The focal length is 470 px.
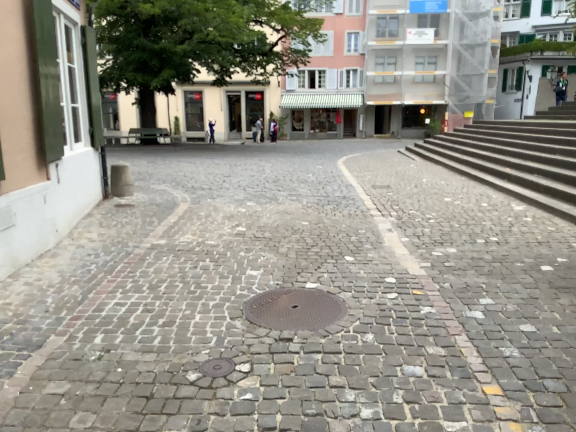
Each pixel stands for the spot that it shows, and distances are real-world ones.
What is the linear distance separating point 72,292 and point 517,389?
287 cm

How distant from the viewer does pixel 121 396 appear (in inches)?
87.4

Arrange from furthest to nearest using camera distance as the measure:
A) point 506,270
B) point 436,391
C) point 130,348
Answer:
point 506,270 > point 130,348 > point 436,391

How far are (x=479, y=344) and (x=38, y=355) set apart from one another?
2.45 meters

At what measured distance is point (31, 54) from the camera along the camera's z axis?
13.4 feet

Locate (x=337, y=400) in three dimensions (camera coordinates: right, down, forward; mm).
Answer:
(252, 856, 2188)

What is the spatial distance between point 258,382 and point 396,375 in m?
0.70

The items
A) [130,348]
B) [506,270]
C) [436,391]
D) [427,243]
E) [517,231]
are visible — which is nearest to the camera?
[436,391]

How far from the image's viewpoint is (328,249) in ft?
14.4

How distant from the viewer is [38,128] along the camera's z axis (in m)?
4.17

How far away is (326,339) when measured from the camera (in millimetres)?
2752

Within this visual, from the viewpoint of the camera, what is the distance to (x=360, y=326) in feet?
9.53

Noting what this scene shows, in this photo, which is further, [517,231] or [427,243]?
[517,231]

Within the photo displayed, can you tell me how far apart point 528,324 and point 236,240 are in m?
2.64

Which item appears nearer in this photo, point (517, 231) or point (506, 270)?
point (506, 270)

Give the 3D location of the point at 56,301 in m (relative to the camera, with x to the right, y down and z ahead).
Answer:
(-1.55, 0.58, 3.22)

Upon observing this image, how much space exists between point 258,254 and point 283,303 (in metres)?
1.08

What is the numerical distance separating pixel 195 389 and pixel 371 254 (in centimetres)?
235

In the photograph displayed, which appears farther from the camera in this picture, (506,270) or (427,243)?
(427,243)

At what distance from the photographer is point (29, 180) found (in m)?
4.17

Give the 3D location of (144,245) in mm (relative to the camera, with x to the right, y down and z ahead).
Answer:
(-1303, 272, 4410)

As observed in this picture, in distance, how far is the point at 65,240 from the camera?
177 inches

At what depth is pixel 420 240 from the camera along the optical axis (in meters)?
4.61
